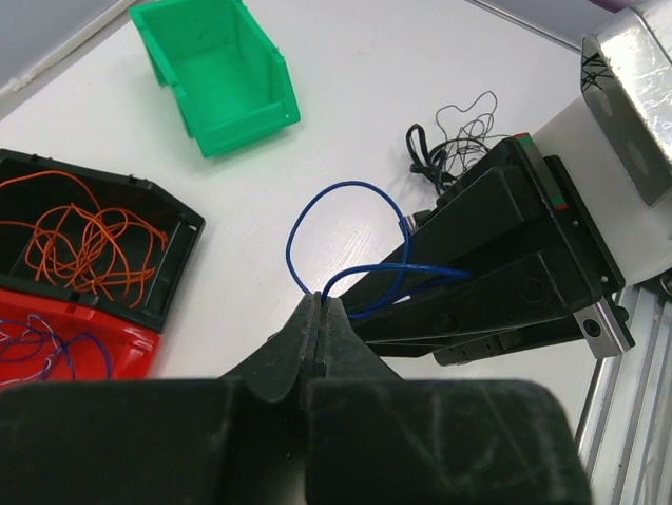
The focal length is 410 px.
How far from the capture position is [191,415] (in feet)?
0.106

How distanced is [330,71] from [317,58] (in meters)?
0.028

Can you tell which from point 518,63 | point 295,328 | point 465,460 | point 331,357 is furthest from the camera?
point 518,63

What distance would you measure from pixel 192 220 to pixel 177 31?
249 mm

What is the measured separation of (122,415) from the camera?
32 millimetres

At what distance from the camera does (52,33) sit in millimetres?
515

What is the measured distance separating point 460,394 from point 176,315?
0.403m

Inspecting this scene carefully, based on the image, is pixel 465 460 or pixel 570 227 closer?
pixel 465 460

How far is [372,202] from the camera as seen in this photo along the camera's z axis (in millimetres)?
471

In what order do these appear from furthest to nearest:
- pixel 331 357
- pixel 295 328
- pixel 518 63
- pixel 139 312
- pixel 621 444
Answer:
1. pixel 518 63
2. pixel 621 444
3. pixel 139 312
4. pixel 295 328
5. pixel 331 357

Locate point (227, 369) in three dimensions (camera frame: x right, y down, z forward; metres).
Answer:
(-0.101, 0.108, 0.382)

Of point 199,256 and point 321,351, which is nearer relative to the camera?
point 321,351

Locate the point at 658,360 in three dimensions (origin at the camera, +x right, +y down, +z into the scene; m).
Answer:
(0.340, 0.114, 0.426)

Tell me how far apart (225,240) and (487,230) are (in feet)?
1.124

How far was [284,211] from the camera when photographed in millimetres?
454

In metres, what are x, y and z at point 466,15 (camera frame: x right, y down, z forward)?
(0.198, -0.358, 0.622)

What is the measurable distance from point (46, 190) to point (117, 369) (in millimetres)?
191

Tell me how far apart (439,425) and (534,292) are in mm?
109

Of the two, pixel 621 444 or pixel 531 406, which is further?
pixel 621 444

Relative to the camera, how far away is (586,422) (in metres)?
0.393

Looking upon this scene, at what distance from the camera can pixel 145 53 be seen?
1.732 feet

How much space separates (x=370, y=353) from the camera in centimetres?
9.2

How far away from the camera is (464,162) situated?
504 millimetres
